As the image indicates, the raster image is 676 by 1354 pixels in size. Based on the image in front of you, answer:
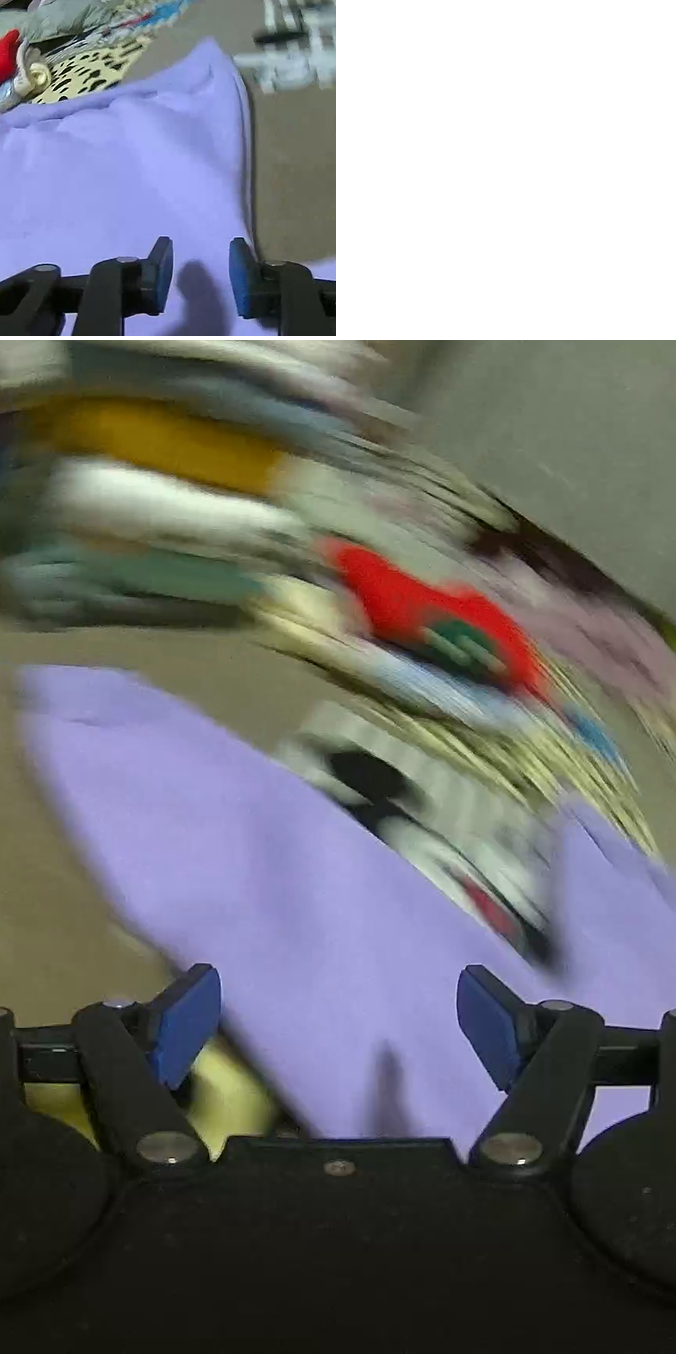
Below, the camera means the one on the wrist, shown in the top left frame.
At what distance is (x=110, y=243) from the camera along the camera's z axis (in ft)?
0.689

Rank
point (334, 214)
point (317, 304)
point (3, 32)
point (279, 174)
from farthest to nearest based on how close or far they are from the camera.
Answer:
point (3, 32), point (279, 174), point (334, 214), point (317, 304)

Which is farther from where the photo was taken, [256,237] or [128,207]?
[128,207]

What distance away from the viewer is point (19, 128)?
398 millimetres

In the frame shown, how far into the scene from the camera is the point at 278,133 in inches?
9.63

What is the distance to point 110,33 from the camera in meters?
0.722

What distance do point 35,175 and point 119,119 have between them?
8.9 centimetres

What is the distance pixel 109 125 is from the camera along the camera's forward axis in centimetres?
32.6

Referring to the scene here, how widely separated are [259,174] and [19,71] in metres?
0.450

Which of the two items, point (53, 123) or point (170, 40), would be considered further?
point (170, 40)

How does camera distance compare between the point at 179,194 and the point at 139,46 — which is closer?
the point at 179,194

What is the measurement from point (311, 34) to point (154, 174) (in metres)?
0.241

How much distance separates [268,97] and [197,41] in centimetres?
21.5

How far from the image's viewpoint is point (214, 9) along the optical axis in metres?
0.577

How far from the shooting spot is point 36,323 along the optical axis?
7.0cm

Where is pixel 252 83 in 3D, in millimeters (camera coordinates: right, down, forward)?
(74, -74, 317)

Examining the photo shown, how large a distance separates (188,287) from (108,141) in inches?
6.94

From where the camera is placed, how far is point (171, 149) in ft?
0.842

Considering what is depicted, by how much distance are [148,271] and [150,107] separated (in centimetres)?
22.9

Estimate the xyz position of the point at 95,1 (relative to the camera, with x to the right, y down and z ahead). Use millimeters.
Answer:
(-203, -441, 918)

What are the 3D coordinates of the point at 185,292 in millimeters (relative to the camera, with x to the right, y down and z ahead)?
(7, 53, 154)

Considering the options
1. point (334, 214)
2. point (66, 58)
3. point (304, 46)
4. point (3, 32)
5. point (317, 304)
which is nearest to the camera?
point (317, 304)

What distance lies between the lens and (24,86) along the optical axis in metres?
0.518
